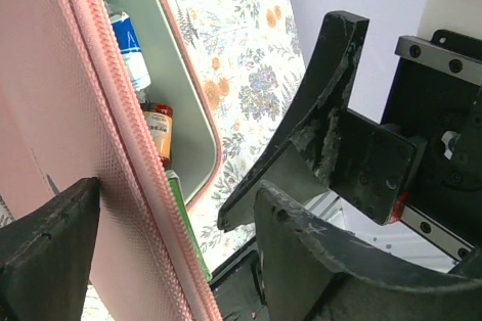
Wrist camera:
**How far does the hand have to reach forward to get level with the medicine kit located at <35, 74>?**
0.03 m.

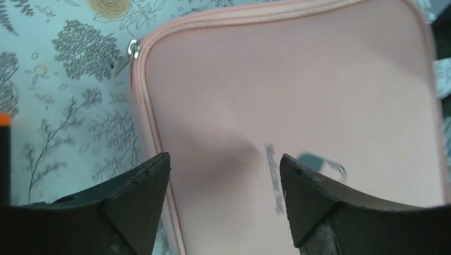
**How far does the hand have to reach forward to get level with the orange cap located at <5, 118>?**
0.05 m.

